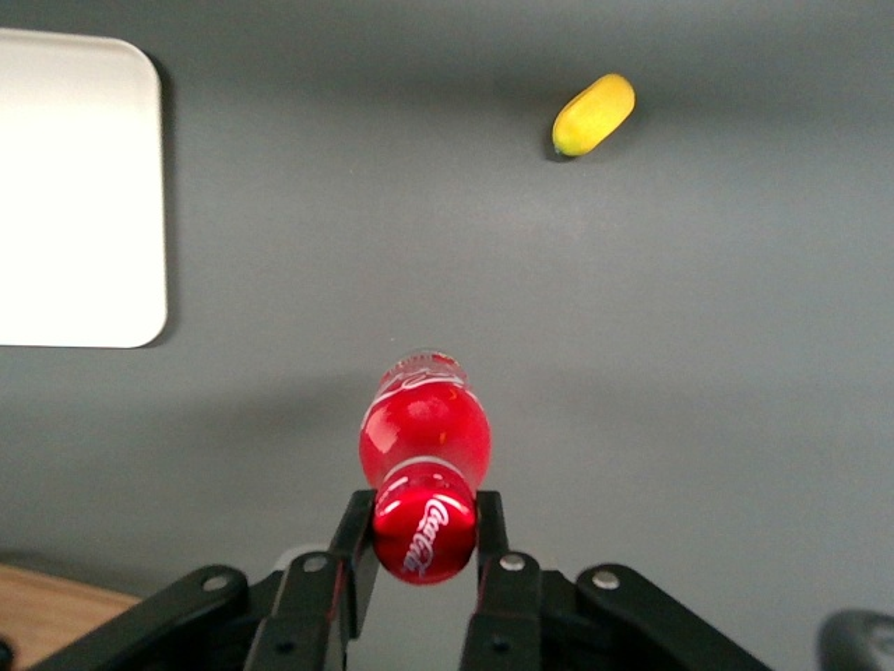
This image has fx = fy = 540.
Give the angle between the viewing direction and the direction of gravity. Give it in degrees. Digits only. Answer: 10
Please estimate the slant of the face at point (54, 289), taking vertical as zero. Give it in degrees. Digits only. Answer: 89
